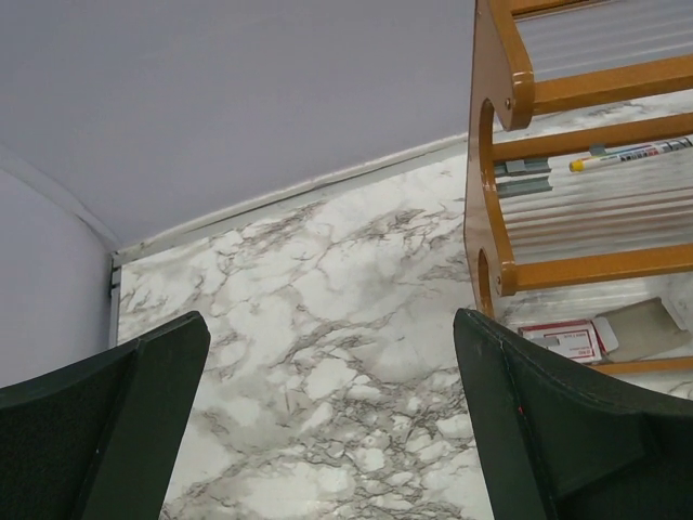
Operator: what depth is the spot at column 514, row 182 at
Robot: Somewhere near 36.1 cm.
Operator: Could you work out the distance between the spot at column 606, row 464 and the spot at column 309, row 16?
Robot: Estimated: 48.2 cm.
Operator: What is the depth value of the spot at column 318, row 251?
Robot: Somewhere near 55.8 cm.
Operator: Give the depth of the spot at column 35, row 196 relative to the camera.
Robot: Roughly 52.1 cm.
